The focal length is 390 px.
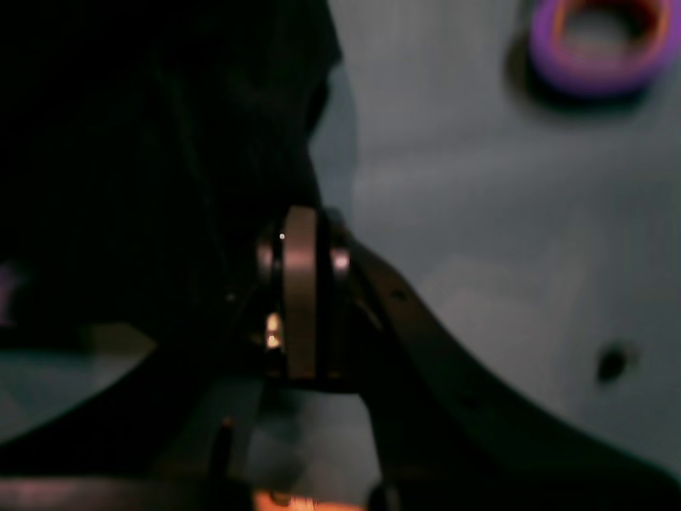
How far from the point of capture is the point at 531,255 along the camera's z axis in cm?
16.1

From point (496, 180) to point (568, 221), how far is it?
0.103ft

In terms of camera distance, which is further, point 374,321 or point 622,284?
point 622,284

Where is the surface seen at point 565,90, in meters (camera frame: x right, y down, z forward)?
(0.089, -0.065, 0.160)

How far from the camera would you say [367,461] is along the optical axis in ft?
0.585

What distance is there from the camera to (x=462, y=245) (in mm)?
170

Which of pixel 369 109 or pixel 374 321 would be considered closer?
pixel 374 321

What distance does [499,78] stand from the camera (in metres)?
0.168

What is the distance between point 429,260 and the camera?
174mm

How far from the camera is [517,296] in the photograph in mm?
162

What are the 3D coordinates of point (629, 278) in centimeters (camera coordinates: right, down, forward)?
(10.7, 0.9, 15.1)

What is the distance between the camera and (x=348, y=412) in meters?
0.181

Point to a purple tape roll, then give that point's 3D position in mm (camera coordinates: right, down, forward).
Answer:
(607,42), at (103, -82, 156)

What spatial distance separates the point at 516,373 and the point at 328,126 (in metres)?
0.137

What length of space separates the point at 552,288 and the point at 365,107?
0.112m

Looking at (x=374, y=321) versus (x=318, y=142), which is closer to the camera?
(x=374, y=321)

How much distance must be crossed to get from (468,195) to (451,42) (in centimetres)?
6.9

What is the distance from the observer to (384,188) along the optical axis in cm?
18.1
